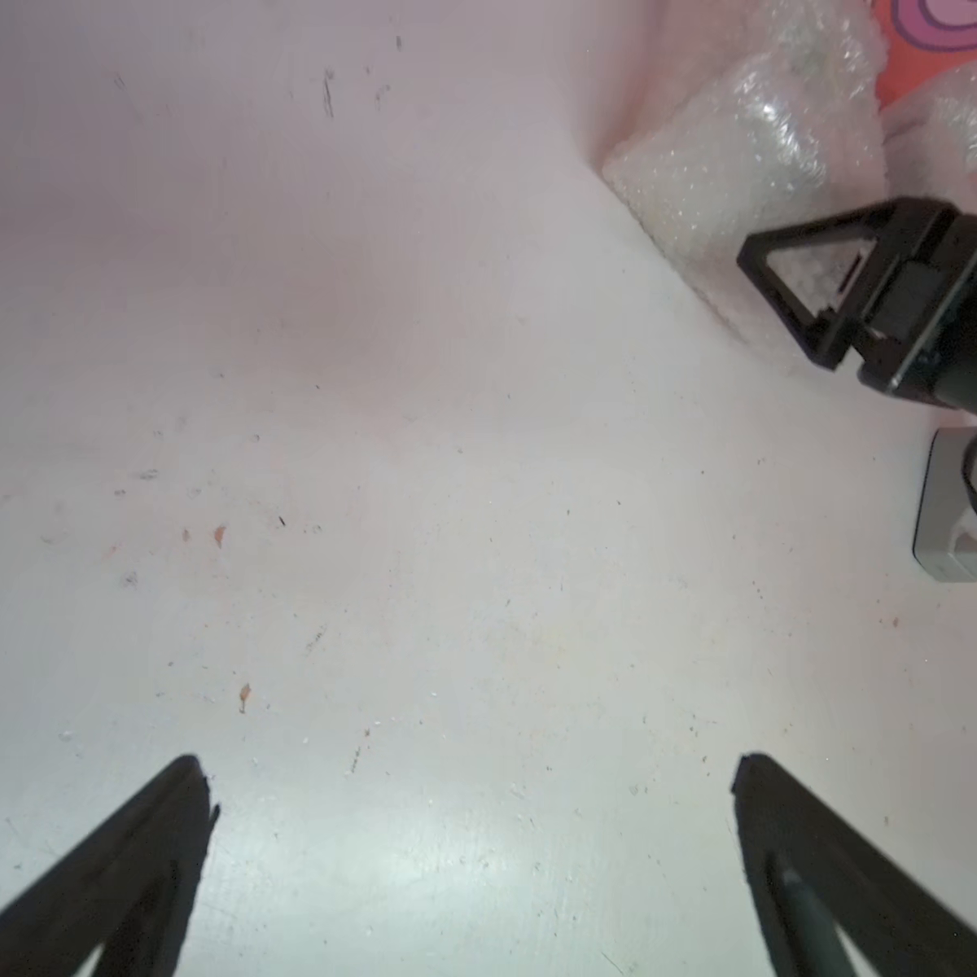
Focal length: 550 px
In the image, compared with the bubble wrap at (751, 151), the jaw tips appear lower.
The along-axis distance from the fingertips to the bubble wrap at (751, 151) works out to 10.3 in.
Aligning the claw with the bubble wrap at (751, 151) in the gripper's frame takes 5.8 in to the right and 4.1 in up.
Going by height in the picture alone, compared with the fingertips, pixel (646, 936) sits lower.
